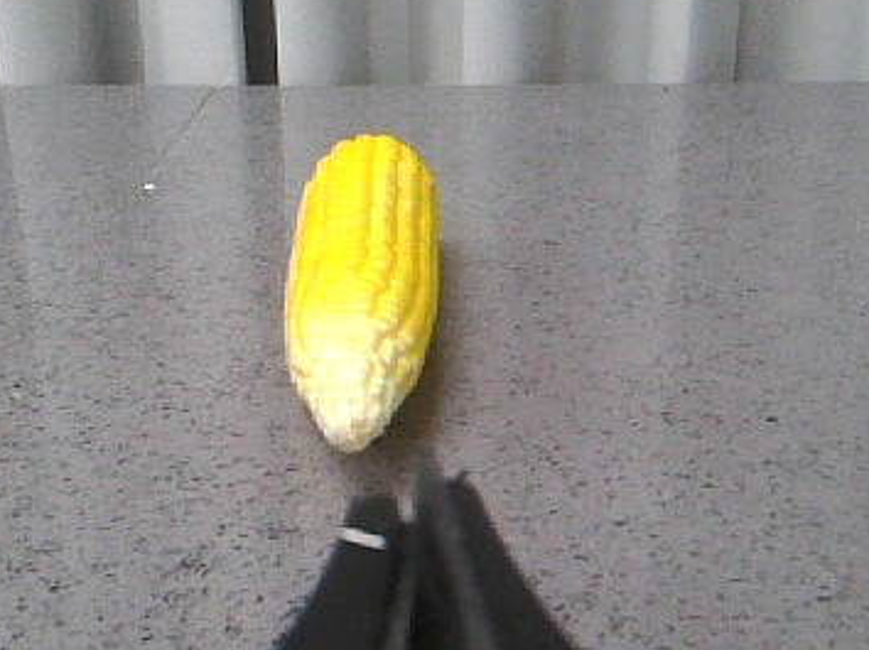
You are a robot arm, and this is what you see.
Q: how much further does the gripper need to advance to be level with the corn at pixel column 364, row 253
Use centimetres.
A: 23.5
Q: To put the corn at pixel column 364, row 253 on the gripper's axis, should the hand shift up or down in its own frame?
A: down
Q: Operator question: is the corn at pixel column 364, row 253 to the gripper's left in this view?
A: Yep.
